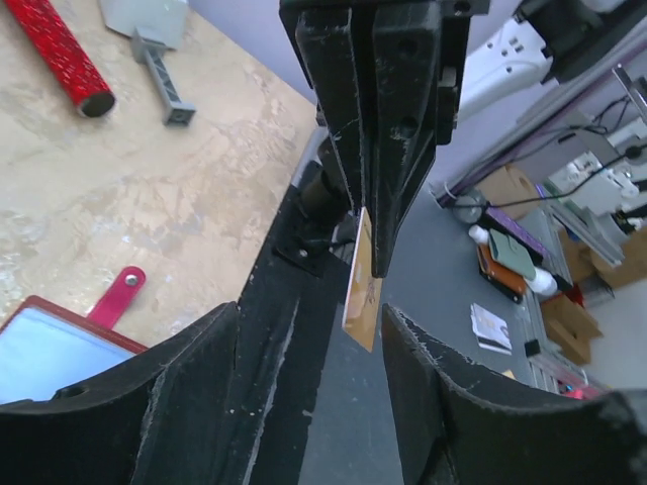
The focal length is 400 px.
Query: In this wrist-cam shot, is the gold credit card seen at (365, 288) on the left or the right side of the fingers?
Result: right
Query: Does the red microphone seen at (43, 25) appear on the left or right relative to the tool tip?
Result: left
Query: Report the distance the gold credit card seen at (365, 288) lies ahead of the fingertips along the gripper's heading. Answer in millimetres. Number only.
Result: 34
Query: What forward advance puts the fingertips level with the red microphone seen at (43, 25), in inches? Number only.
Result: 13.9
